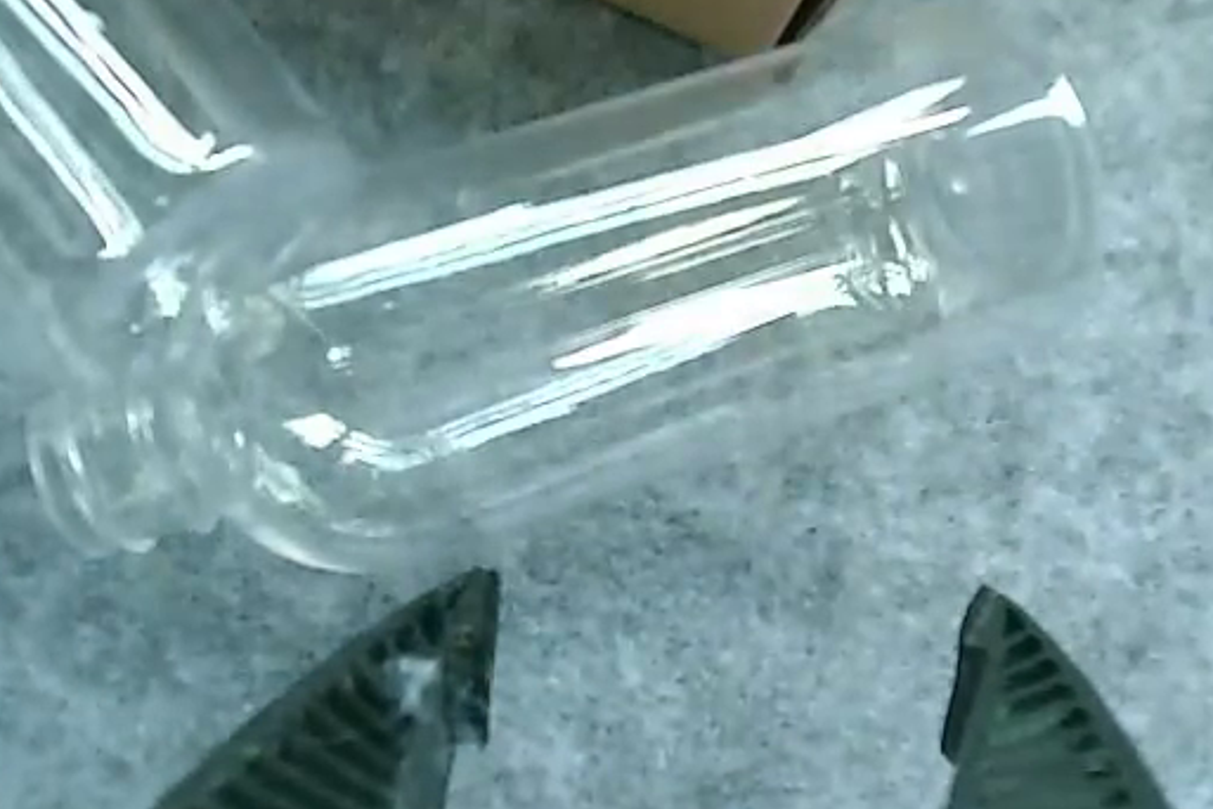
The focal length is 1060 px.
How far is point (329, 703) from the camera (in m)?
0.099
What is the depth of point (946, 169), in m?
0.146
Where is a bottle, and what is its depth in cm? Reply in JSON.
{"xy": [431, 351], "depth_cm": 13.1}
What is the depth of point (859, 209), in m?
0.144
